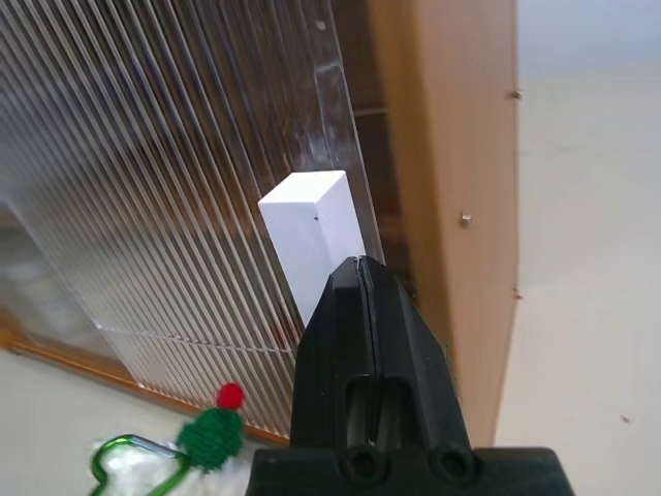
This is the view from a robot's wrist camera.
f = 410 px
camera depth of the spot at pixel x=409, y=268 - 10.8 cm
foreground pick, the spot at pixel x=331, y=84 vs the spot at pixel x=216, y=234 - the spot at pixel x=331, y=84
the spot at pixel x=222, y=119 observed depth - 11.3 cm
